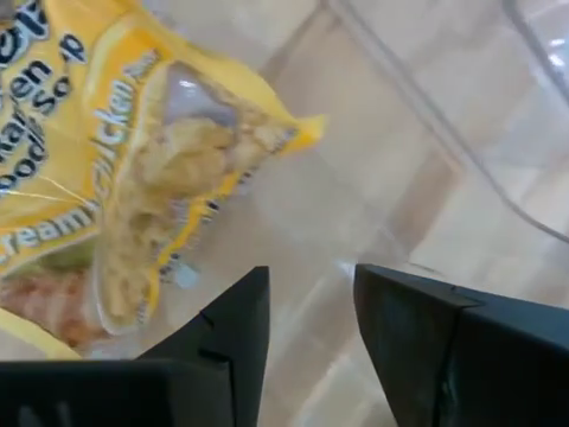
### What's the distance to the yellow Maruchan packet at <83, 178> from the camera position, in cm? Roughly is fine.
Approx. 12 centimeters.

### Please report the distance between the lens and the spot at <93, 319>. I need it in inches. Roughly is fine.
Approx. 5 inches.

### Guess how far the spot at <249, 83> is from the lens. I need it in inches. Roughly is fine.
Approx. 6 inches.

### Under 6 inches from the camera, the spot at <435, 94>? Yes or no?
No.

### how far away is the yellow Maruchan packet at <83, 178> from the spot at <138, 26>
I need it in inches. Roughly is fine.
Approx. 2 inches.

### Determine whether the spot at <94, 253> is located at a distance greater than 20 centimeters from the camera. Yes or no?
No.

